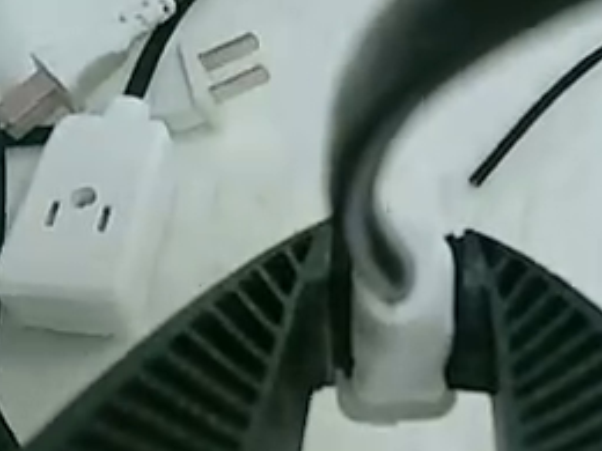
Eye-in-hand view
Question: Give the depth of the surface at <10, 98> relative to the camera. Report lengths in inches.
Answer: 11.0 inches.

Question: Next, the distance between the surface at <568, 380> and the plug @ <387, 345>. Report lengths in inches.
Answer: 1.1 inches.

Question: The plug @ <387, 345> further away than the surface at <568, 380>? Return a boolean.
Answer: True

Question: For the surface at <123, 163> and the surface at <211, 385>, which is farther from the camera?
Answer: The surface at <123, 163>.

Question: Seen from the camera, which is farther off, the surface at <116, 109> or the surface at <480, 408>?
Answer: The surface at <116, 109>.

